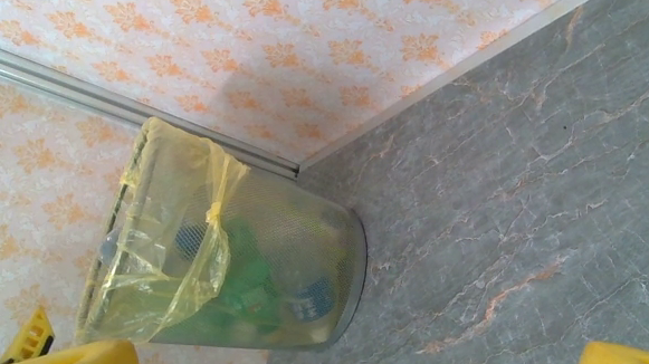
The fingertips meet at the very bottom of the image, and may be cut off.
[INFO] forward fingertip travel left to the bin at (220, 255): 11.2 inches
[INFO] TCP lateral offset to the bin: left by 5.2 inches
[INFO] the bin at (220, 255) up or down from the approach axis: down
